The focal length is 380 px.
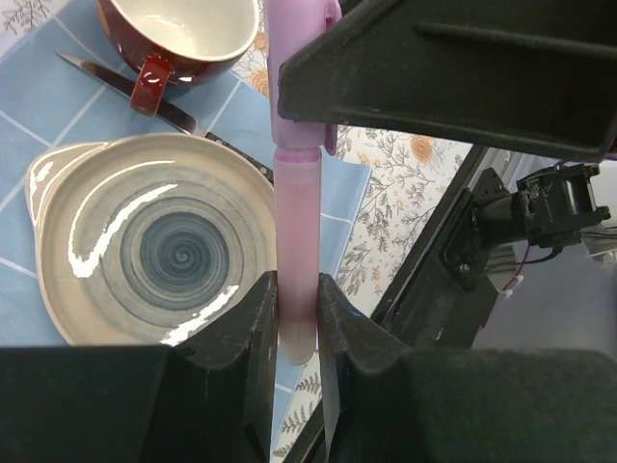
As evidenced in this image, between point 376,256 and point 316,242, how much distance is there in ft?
0.981

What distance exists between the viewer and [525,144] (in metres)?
0.091

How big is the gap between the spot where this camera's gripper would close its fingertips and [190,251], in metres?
0.165

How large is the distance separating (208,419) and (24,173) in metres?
0.274

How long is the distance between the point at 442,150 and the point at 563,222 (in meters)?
0.176

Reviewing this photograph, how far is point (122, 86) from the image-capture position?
0.295 m

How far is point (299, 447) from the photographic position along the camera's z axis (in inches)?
12.58

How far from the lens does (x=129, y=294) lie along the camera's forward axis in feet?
0.859

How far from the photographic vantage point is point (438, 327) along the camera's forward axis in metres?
0.436

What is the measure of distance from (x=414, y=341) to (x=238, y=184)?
0.254 meters

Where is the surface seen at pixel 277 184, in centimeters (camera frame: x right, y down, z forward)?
(-0.7, -1.5, 11.1)

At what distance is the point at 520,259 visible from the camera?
55.5cm

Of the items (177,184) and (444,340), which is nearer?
(177,184)

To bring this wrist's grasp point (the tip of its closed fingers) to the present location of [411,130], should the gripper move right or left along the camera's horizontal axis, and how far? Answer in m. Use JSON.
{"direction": "right", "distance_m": 0.029}

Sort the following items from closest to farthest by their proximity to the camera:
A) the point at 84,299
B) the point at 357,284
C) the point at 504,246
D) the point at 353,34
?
the point at 353,34 < the point at 84,299 < the point at 357,284 < the point at 504,246

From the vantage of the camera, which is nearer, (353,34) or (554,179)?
(353,34)

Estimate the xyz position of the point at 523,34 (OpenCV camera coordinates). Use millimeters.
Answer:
(50, -45, 83)

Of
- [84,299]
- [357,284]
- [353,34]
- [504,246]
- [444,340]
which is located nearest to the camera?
[353,34]

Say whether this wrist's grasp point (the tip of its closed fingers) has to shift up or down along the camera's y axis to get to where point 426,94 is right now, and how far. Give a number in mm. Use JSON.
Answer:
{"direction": "up", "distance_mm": 52}

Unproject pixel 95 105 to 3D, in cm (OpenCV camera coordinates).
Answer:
(-15.5, -9.8, 28.2)

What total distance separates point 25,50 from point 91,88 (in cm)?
4.4

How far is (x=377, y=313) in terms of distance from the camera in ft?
1.290

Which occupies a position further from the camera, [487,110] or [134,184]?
[134,184]

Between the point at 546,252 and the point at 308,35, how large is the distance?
2.084ft

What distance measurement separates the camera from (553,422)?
0.098 feet

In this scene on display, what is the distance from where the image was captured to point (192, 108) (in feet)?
1.068

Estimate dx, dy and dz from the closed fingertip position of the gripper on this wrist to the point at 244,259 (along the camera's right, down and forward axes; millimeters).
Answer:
(-45, 3, 164)
